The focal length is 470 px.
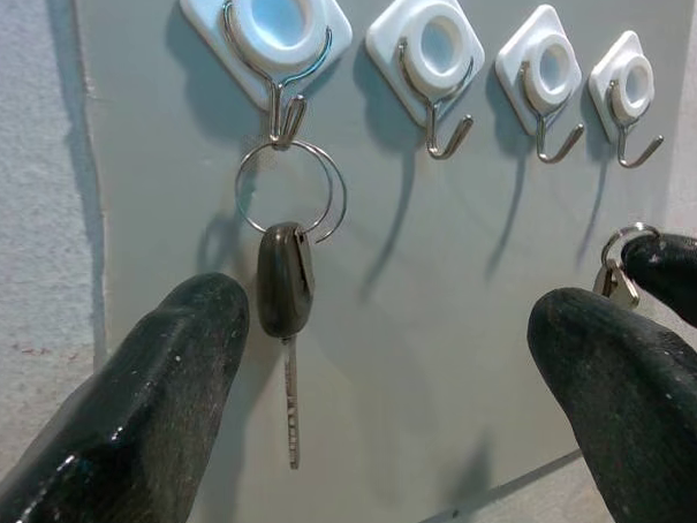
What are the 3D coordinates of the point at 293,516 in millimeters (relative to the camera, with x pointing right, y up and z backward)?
(-20, -93, -170)

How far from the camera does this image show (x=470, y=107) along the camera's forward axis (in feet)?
0.595

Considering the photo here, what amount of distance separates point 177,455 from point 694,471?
0.068 m

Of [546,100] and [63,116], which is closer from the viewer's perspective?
[63,116]

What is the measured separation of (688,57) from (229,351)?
0.976 ft

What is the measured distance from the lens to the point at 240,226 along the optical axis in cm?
14.4

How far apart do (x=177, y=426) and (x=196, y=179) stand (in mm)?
86

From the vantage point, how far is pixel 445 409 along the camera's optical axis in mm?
201

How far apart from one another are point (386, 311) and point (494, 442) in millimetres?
99

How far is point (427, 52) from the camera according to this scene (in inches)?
6.35

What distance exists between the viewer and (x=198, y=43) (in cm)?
13.0

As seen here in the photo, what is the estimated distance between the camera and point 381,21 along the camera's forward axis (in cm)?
15.3

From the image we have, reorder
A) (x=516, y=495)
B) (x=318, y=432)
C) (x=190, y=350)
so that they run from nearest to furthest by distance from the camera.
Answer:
(x=190, y=350)
(x=318, y=432)
(x=516, y=495)

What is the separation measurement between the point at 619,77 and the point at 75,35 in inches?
8.59

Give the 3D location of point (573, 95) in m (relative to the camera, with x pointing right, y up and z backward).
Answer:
(0.101, 0.075, -0.210)

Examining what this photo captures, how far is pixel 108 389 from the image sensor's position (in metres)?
0.060

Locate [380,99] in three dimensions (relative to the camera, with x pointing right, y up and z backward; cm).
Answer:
(1.1, 5.5, -16.1)

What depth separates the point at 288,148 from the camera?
0.146 m

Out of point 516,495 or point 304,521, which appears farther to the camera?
point 516,495

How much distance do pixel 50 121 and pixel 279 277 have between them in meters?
0.070

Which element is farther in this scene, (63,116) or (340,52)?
(340,52)

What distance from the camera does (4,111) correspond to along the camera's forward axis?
11.5 centimetres

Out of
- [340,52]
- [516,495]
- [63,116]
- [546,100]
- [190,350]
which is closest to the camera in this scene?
[190,350]
